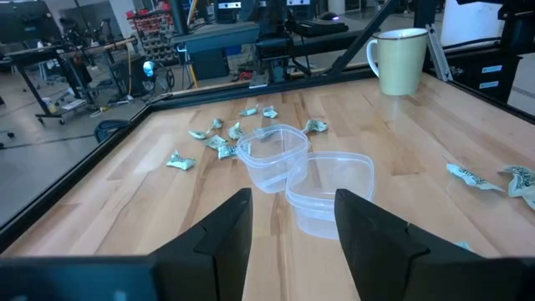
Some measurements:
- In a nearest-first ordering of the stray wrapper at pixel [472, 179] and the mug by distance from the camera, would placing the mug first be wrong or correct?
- wrong
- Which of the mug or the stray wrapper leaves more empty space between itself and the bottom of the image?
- the mug
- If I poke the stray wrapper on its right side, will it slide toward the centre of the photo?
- yes
